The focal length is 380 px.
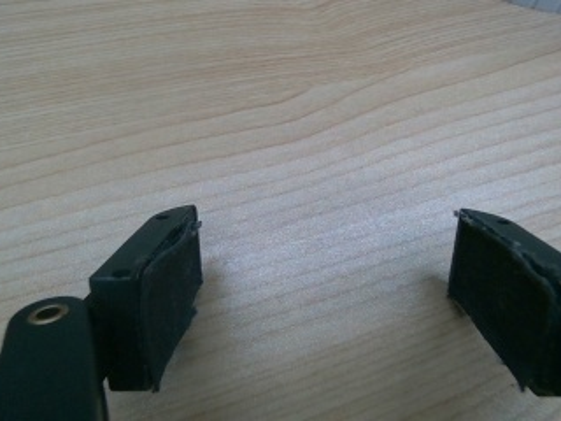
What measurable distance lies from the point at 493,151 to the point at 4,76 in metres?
0.19

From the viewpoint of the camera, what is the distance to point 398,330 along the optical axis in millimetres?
103

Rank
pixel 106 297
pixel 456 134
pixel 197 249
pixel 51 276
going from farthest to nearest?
pixel 456 134
pixel 51 276
pixel 197 249
pixel 106 297

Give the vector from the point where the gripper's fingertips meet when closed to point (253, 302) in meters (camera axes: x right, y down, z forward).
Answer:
(-0.020, 0.018, -0.006)

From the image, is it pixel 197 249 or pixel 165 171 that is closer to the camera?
pixel 197 249

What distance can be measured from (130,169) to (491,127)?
130 mm

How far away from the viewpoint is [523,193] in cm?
12.4

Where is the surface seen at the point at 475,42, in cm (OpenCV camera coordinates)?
(8.4, -7.2, 16.0)

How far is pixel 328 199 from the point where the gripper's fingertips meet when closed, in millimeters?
15

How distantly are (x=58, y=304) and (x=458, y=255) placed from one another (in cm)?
8.4

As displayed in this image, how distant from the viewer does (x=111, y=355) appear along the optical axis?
0.07 m

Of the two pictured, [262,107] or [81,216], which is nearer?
[81,216]

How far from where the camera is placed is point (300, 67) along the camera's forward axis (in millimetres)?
152

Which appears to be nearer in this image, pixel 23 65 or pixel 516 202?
pixel 516 202

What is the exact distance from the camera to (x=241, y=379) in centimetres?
9.8

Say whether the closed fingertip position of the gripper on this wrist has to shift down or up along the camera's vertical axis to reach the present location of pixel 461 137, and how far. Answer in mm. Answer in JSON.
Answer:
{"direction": "up", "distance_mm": 34}

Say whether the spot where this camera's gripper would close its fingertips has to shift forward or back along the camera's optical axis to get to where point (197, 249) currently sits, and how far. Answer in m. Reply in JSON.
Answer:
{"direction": "back", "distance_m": 0.025}

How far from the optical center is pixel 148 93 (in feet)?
0.48

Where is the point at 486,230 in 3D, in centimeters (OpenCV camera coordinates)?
(4.4, 0.4, 7.9)

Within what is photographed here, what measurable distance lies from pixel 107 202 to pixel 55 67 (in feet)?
0.23

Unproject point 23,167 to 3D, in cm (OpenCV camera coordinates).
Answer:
(-8.6, -1.4, 12.9)

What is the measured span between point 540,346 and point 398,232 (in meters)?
0.06

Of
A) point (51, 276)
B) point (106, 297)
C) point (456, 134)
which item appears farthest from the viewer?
point (456, 134)

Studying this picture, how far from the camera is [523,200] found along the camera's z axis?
12.3cm

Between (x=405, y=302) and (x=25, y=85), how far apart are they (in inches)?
6.22

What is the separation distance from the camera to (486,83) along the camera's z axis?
148mm

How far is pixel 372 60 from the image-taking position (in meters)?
0.15
